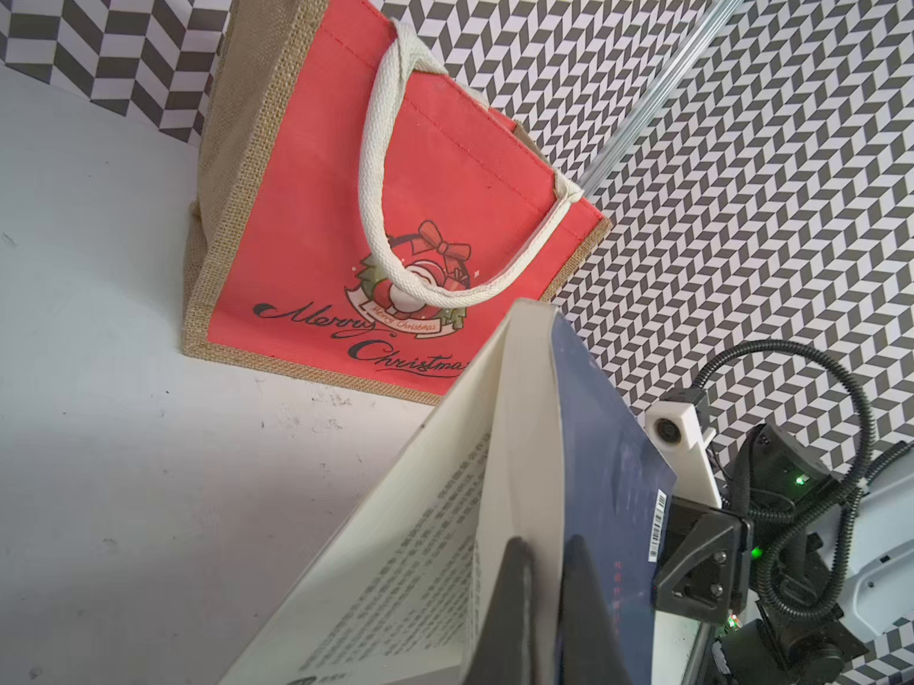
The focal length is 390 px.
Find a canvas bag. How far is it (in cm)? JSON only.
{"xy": [388, 213], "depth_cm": 27.9}
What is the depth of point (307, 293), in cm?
29.7
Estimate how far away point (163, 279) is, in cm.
32.7
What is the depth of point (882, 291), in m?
0.602
